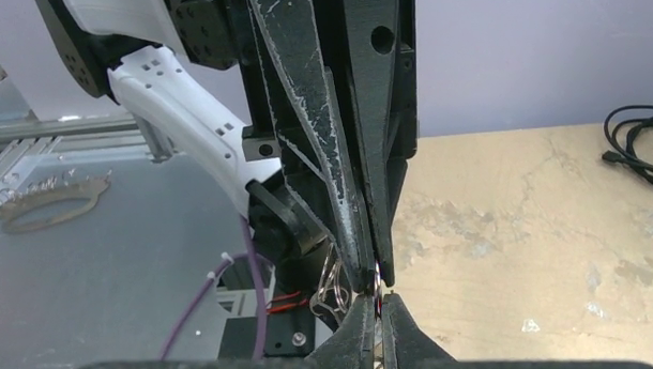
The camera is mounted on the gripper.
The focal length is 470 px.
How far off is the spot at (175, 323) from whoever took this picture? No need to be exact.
Around 51cm
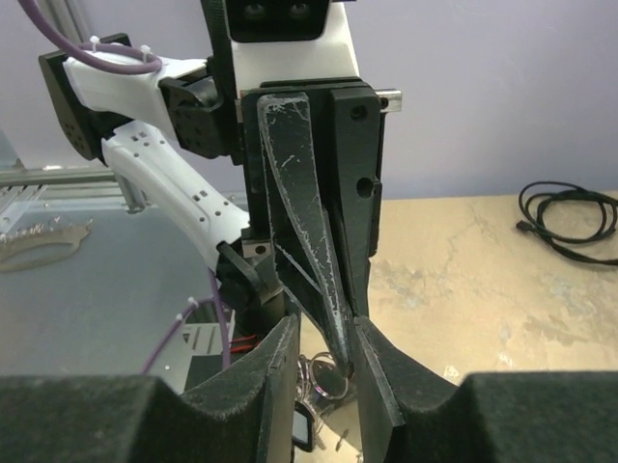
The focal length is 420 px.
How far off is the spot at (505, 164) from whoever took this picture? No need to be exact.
Around 71cm
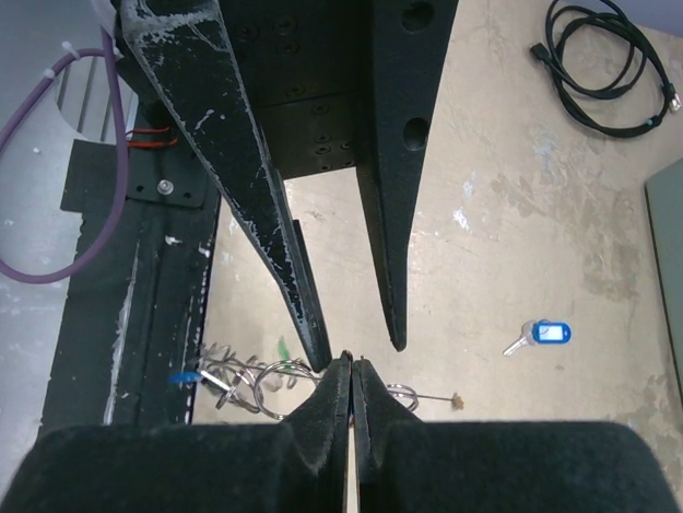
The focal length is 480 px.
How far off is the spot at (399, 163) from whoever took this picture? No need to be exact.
Around 14cm
